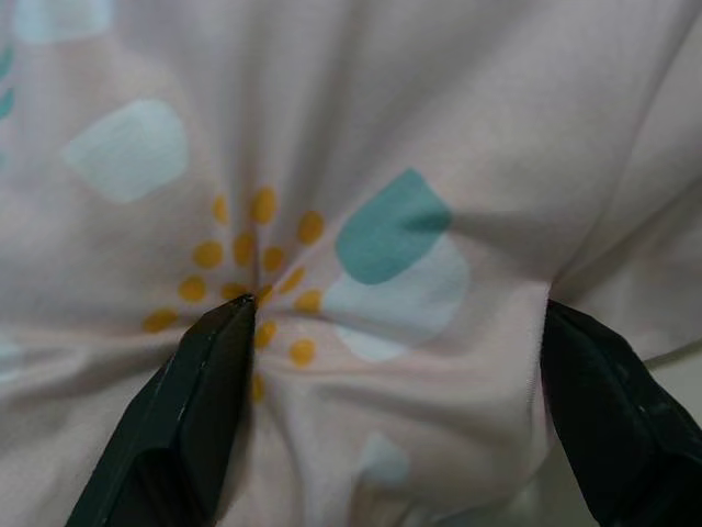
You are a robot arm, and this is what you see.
Q: What's the depth to pixel (509, 236)?
1: 3.4 in
2: 1.0 in
3: 6.3 in
4: 1.8 in
A: 1
Q: what depth is pixel (466, 304) at
1: 10.3 in
2: 5.9 in
3: 3.3 in
A: 3
Q: What is the depth value of pixel (294, 391)?
1: 3.4 in
2: 0.7 in
3: 1.6 in
A: 1
